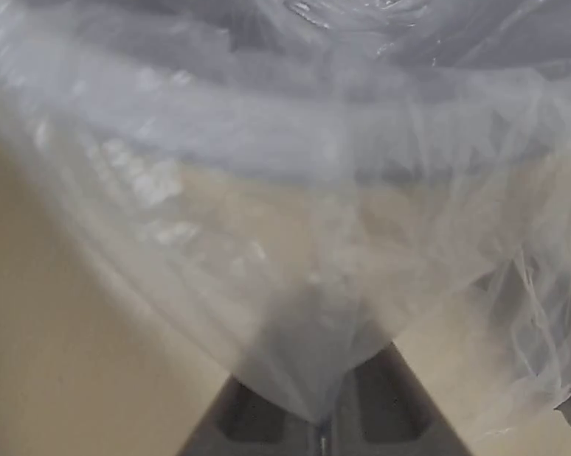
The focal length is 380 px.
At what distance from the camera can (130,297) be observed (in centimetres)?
27.9

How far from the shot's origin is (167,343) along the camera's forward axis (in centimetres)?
28.2

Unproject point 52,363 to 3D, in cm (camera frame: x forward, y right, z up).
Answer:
(27.4, -17.4, -11.2)

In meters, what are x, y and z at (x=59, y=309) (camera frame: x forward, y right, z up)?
(0.276, -0.168, -0.070)

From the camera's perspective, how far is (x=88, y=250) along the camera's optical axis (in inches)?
10.92

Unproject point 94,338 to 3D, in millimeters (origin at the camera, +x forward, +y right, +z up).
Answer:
(278, -139, -88)

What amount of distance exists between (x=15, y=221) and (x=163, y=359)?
0.153 m

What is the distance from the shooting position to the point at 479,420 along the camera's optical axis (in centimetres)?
29.4

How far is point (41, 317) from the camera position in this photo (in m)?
0.274

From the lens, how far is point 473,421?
29.4cm

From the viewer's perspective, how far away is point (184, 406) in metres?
0.283

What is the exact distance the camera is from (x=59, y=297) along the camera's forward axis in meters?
0.276

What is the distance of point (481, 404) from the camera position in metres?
0.294
